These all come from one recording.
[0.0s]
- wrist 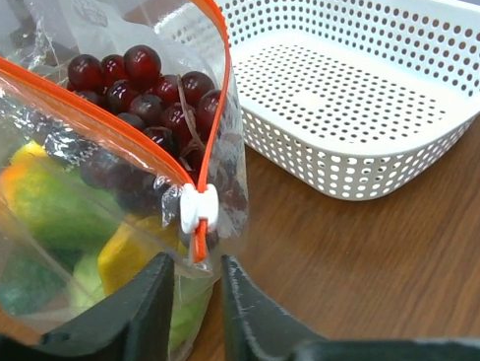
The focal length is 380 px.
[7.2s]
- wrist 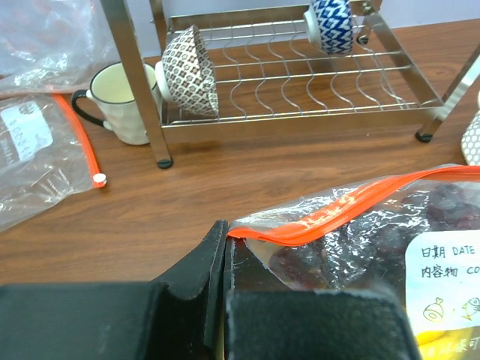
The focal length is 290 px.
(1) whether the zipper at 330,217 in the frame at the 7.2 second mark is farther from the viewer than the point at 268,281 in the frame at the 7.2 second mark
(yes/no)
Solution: yes
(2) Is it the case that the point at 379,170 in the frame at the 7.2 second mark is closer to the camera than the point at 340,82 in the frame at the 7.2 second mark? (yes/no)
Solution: yes
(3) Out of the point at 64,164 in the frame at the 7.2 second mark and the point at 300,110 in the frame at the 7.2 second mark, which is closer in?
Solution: the point at 64,164 in the frame at the 7.2 second mark
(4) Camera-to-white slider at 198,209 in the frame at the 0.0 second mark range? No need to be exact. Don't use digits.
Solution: thirteen centimetres
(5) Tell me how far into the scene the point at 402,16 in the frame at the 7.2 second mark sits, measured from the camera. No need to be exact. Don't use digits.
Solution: fifty-nine centimetres
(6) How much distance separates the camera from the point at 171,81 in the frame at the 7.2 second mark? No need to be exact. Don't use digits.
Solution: thirty-five centimetres
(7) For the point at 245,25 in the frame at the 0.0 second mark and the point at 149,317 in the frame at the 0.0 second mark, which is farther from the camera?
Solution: the point at 245,25 in the frame at the 0.0 second mark
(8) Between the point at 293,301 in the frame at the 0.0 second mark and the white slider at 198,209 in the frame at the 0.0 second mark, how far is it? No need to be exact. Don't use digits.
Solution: nineteen centimetres
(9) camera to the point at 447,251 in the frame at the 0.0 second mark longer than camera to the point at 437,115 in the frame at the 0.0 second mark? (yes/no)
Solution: no
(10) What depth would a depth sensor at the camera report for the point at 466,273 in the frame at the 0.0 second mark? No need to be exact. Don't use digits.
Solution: twenty-nine centimetres
